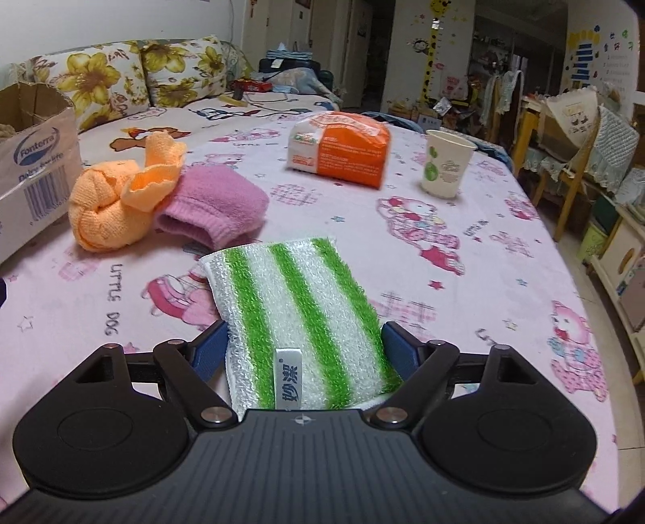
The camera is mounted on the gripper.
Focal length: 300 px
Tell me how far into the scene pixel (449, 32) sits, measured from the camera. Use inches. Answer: 103.6 in
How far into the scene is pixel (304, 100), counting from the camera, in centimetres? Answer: 144.1 cm
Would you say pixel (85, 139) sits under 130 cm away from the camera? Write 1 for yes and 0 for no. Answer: 1
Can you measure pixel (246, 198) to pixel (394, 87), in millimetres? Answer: 3969 mm
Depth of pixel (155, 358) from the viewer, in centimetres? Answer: 7.6 cm
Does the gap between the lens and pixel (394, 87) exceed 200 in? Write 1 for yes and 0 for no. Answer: 0
